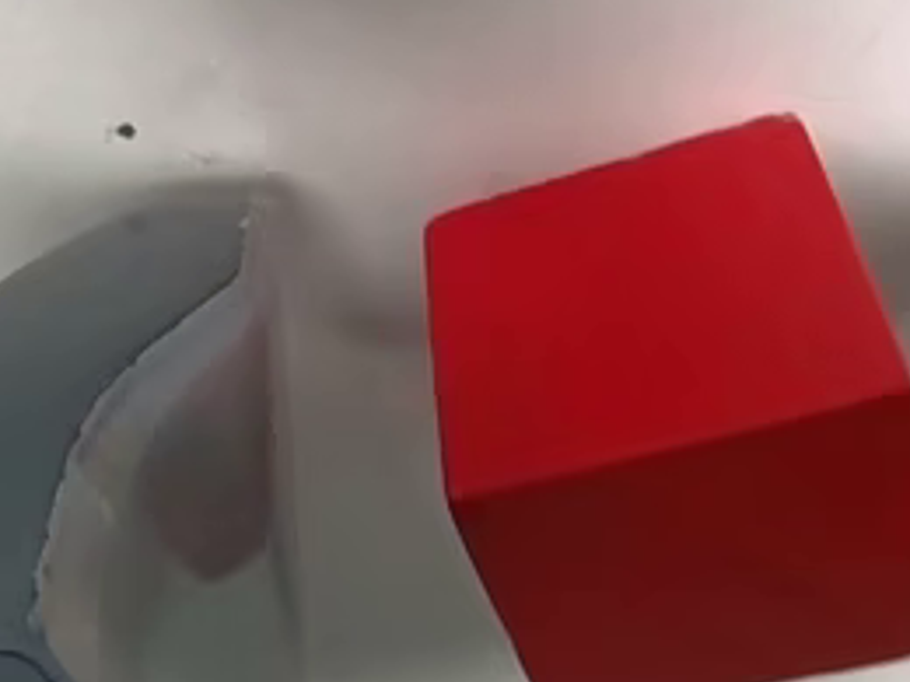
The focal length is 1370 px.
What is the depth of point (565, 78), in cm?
13.4
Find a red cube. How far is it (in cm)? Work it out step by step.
Position in the image: (680, 435)
Endpoints: (444, 484), (906, 369)
Size in the image = √((906 - 444)² + (484 - 369)²) = 476 px
Actual size ≈ 3.8 cm
Depth = focal length · actual size / size in the image = 1370 · 3.8 / 476 = 10.9 cm
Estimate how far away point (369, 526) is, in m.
0.181
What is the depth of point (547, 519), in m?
0.117
